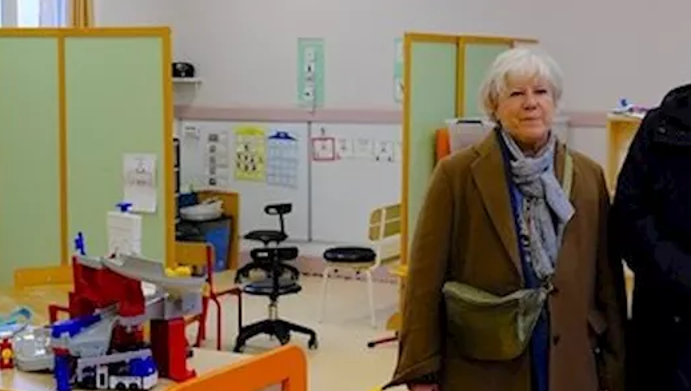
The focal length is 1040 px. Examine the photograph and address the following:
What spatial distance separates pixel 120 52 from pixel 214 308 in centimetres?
228

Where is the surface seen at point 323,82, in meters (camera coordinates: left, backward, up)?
(0.15, -7.61, 0.83)

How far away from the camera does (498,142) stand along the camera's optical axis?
240 cm

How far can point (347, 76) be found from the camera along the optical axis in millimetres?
7505

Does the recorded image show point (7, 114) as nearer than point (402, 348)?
No

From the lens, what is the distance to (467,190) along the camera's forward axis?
2399 mm

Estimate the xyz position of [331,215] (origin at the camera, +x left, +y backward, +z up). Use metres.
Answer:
(0.09, -7.64, -0.14)

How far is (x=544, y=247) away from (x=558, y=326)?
18cm

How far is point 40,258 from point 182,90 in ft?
11.3

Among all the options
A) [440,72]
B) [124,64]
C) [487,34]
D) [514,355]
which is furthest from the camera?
[487,34]

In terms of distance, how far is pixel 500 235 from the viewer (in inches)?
92.8

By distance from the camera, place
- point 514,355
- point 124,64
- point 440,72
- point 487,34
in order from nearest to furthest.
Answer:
point 514,355, point 124,64, point 440,72, point 487,34

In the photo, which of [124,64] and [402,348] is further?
[124,64]

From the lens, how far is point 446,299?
2388mm

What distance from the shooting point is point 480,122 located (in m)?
5.50

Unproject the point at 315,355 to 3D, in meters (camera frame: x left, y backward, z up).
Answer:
(0.14, -5.69, -0.84)

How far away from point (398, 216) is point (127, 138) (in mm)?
2080

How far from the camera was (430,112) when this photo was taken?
5.77 metres

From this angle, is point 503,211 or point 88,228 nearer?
point 503,211

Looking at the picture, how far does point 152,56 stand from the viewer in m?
4.43

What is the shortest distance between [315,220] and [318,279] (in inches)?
16.7

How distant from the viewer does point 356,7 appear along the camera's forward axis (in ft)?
24.3

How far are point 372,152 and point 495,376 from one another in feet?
16.8
